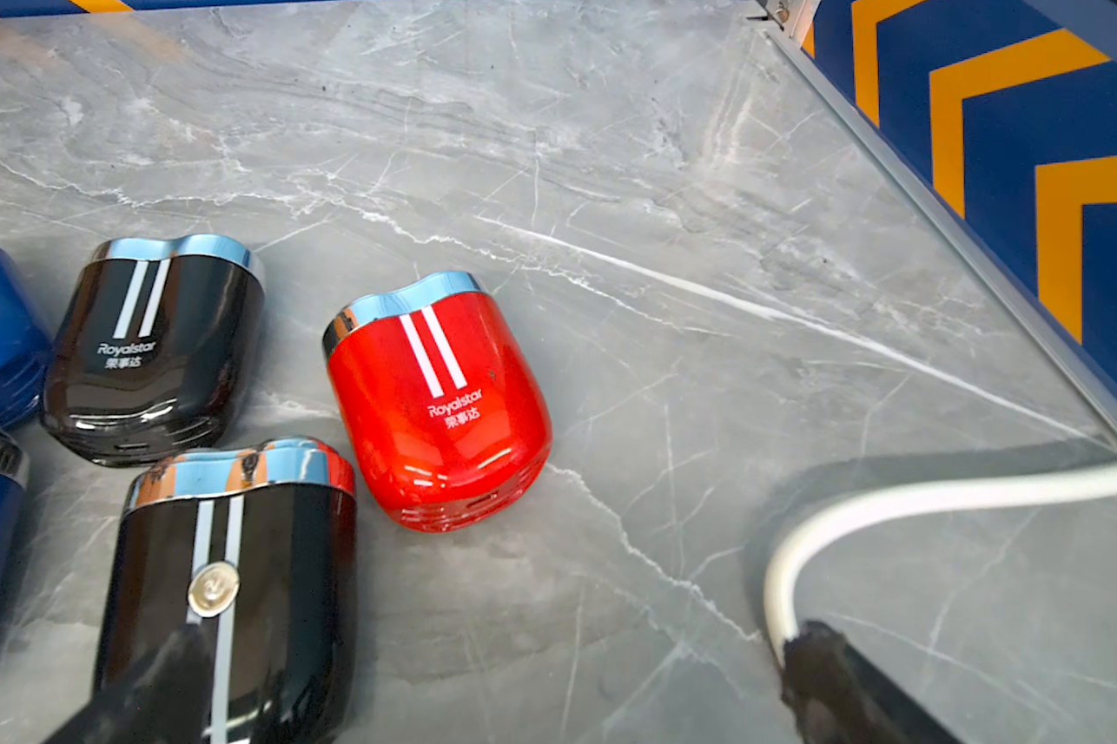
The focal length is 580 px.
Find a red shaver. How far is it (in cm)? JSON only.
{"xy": [437, 398], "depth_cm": 15.8}
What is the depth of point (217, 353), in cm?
17.1
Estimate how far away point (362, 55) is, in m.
0.33
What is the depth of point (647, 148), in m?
0.28
